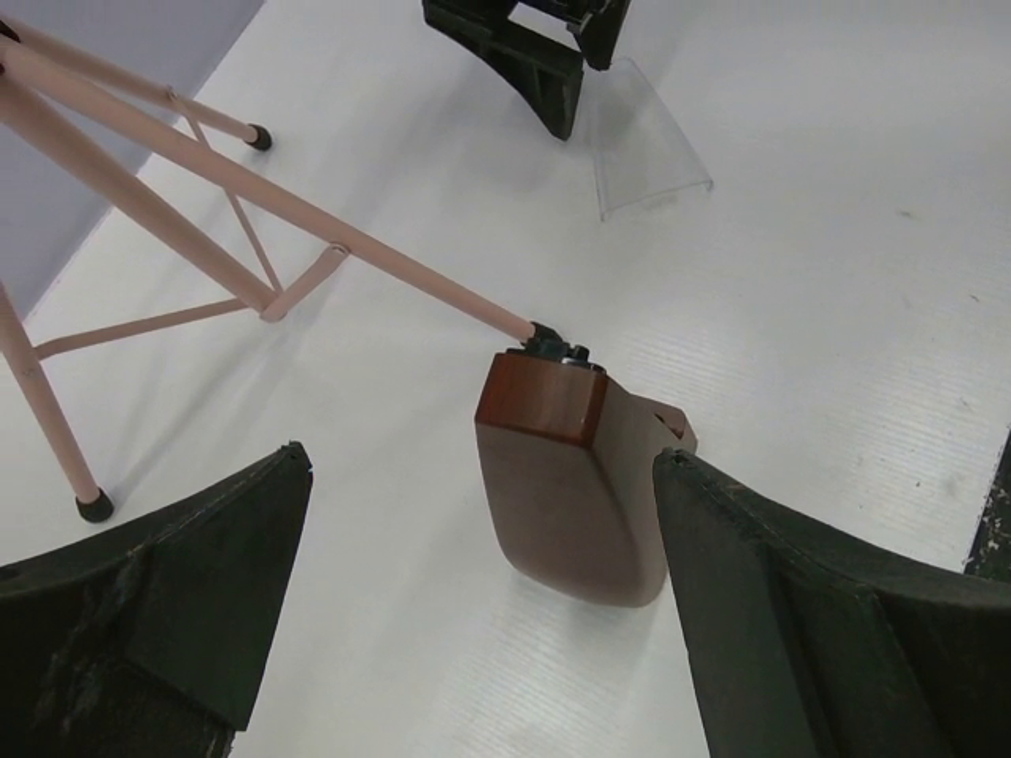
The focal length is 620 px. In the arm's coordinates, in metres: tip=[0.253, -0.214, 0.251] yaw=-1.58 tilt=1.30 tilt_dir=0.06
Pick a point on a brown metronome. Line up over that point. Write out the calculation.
Brown metronome: pixel (571, 442)
Spot straight below the gripper: (568, 547)
Offset right in the image ≈ 0.016 m
Offset up in the image ≈ 0.016 m
Image right, in the arm's axes = (cos(yaw), sin(yaw)) = (cos(-1.58), sin(-1.58)) = (-0.009, -1.000)
Image up, in the arm's axes = (-sin(yaw), cos(yaw)) = (1.000, -0.009)
Move = offset right × image right + offset up × image up = 0.016 × (-0.009, -1.000) + 0.016 × (1.000, -0.009) = (0.016, -0.016) m
Target = tip + move = (0.253, -0.214) + (0.016, -0.016) = (0.269, -0.230) m
Length of the move = √(0.016² + (-0.016)²) = 0.023 m
Lined up already (within 0.02 m)? 0.023 ≥ 0.02, so no
